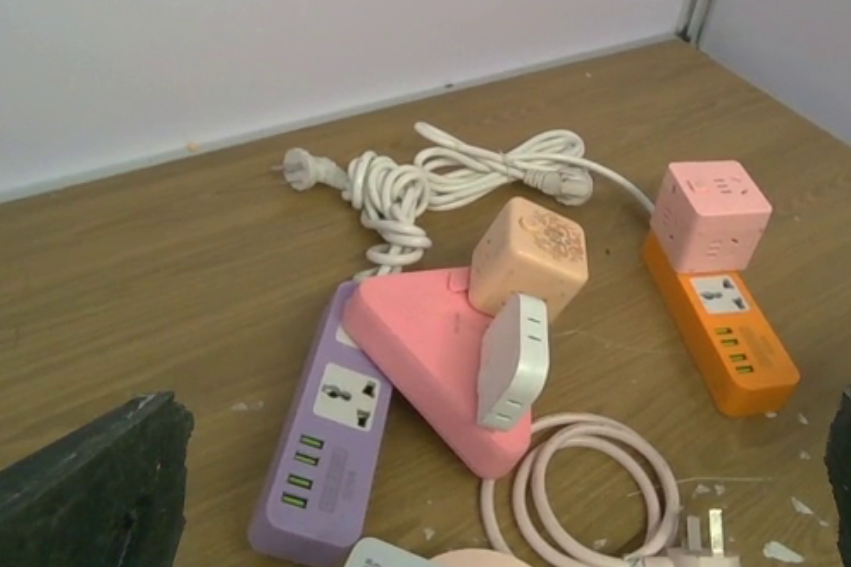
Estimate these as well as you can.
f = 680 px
<question>Locate the pink cube socket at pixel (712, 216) first; is the white adapter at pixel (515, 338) on its left or right side in the image?</question>
<answer>left</answer>
<question>Would the fingertips end up beyond the pink cube socket if the gripper moved forward exactly 5 in? True or false?</question>
<answer>false</answer>
<question>is the robot's hand on the left or right of the orange power strip in this shot?</question>
<answer>left</answer>
<question>Imagine someone sliding the orange power strip over to the tan cube at pixel (531, 252). Right or left, in the image?</question>
<answer>left</answer>
